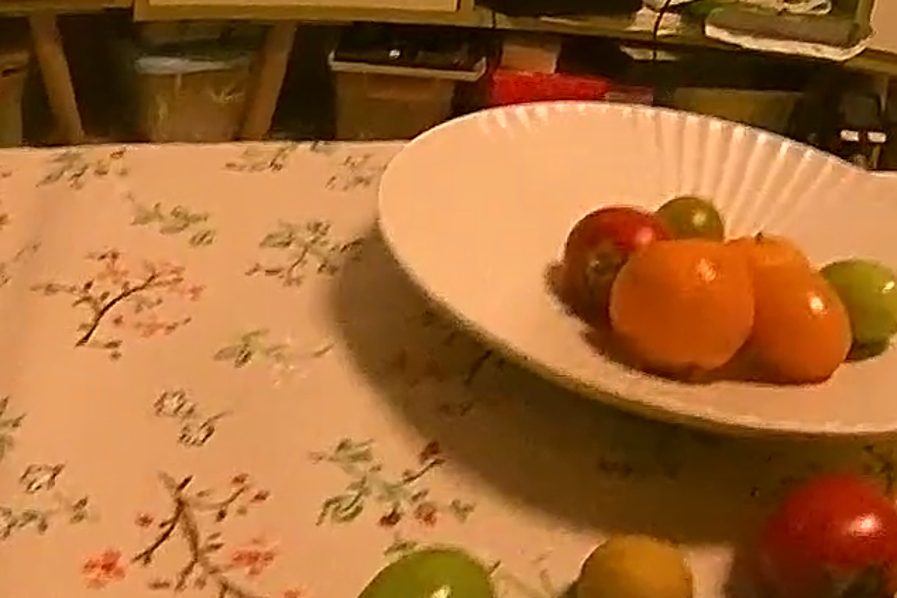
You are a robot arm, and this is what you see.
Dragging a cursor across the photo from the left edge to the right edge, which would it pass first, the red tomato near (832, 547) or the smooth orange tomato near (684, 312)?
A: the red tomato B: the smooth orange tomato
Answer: B
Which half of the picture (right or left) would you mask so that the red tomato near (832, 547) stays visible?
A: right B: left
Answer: B
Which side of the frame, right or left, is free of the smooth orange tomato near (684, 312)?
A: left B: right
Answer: A
